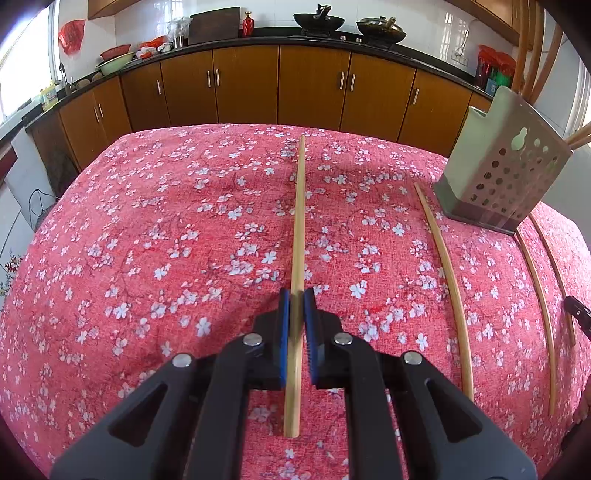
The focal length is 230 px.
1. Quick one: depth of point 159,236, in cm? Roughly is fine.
I'd say 15 centimetres.
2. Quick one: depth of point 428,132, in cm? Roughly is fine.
I'd say 111 centimetres.
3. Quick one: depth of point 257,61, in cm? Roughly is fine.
I'd say 92 centimetres.
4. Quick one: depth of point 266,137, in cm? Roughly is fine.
I'd say 25 centimetres.
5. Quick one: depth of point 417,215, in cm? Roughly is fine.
I'd say 18 centimetres.
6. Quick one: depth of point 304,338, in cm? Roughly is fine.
I'd say 11 centimetres.
